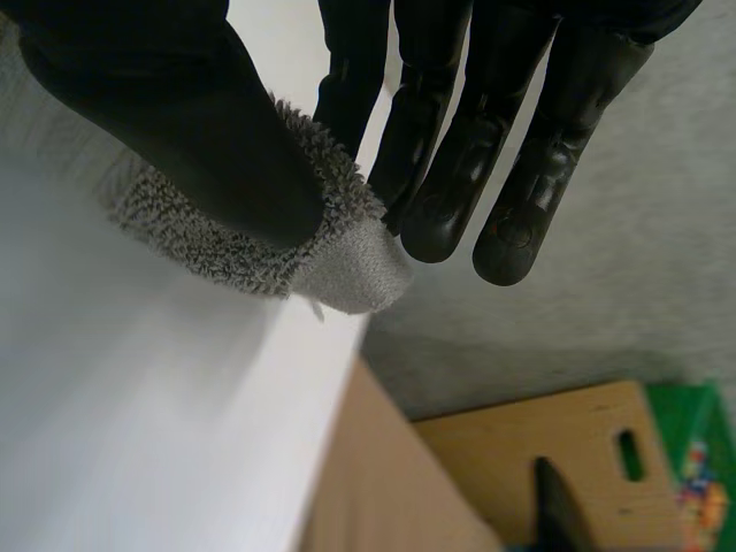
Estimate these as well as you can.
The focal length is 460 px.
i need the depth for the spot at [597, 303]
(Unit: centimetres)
About 74.8 centimetres
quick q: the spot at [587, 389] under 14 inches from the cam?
No
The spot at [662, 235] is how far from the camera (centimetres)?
About 64.4 centimetres
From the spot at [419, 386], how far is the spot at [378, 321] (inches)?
About 8.1 inches
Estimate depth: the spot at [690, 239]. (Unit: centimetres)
About 63.8 centimetres
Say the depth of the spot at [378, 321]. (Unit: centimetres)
About 89.4 centimetres
